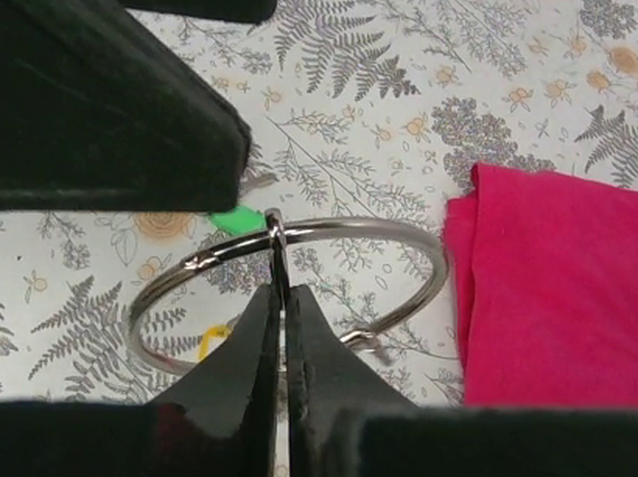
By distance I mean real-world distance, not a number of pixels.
Q: Any idea how far the spot at pixel (616,382) is from the spot at pixel (25,174)? Tell me briefly.
A: Looks like 0.398 meters.
Q: Tell me how far it is between the spot at pixel (179,347) and the spot at pixel (386,282). Tell me briefly.
A: Close to 0.143 meters.
Q: For this photo, is the spot at pixel (179,347) or the spot at pixel (25,174) closer to the camera? Tell me briefly.
A: Looks like the spot at pixel (25,174).
Q: Tell me if the spot at pixel (411,339) is nearer to the camera than 0.3 meters.
A: no
